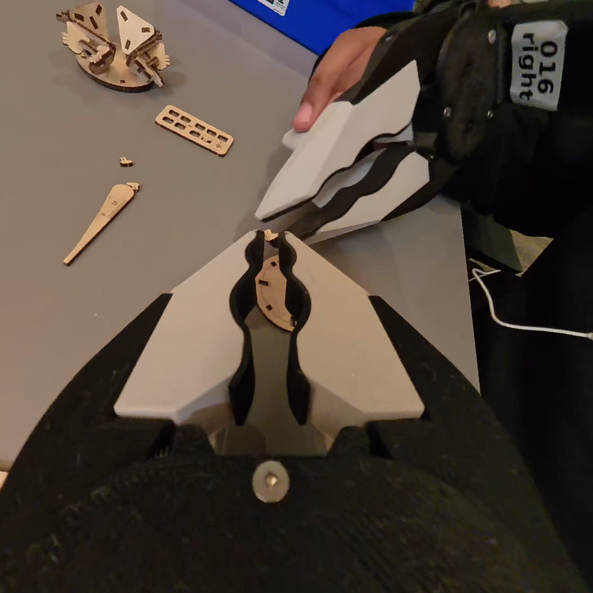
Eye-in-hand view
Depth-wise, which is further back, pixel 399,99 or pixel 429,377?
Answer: pixel 399,99
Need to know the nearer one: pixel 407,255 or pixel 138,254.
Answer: pixel 138,254
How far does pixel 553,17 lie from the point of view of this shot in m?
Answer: 0.139m
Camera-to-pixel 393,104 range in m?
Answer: 0.144m
